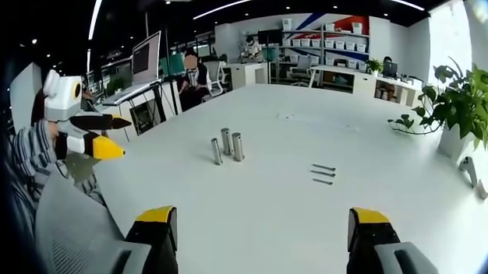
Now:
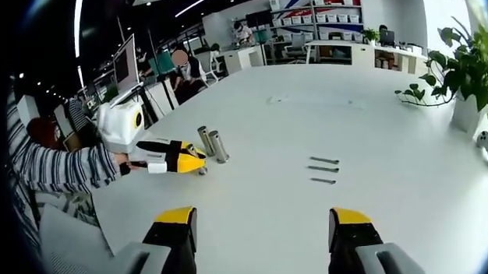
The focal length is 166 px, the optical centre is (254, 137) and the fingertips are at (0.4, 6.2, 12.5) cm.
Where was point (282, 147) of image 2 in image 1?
[289, 155]
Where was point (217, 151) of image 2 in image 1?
[236, 150]
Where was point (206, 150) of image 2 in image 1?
[224, 149]
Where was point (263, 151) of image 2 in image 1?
[273, 156]
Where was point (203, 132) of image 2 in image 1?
[226, 133]
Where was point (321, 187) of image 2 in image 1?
[320, 186]
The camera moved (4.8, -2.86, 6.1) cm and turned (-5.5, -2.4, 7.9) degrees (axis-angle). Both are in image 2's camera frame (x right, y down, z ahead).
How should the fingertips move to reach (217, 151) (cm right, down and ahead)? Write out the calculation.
Same point in image 1: (236, 150)
Lens distortion: small
Corrected for the turn = (236, 150) rotated by (5.5, 2.4, -7.9) degrees = (244, 136)
Parallax in x = 244 - 217 = 27 px
Pixels from centre = 244 - 254 = -10 px
Depth = (focal length × move right - pixels from centre × move ahead) / parallax = (166 × 4.8 - (-10) × 6.1) / 27 = (796.8 - (-61)) / 27 = 857.8 / 27 = 31.8 cm
Right of the camera ≈ -7.3 cm
Down from the camera ≈ 2.7 cm
Offset = (right, down, depth) - fingertips = (-7.3, 2.7, 31.8) - (0.4, 6.2, 12.5) = (-7.7, -3.5, 19.3) cm
Between the fingers? no
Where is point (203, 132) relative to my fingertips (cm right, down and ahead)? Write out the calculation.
Same point in image 1: (226, 133)
Lens distortion: small
Corrected for the turn = (226, 133) rotated by (5.5, 2.4, -7.9) degrees = (232, 121)
Parallax in x = 232 - 203 = 29 px
Pixels from centre = 232 - 254 = -22 px
Depth = (focal length × move right - pixels from centre × move ahead) / parallax = (166 × 4.8 - (-22) × 6.1) / 29 = (796.8 - (-134.2)) / 29 = 931 / 29 = 32.1 cm
Right of the camera ≈ -10.1 cm
Down from the camera ≈ -1.0 cm
Offset = (right, down, depth) - fingertips = (-10.1, -1.0, 32.1) - (0.4, 6.2, 12.5) = (-10.5, -7.2, 19.6) cm
Between the fingers? no
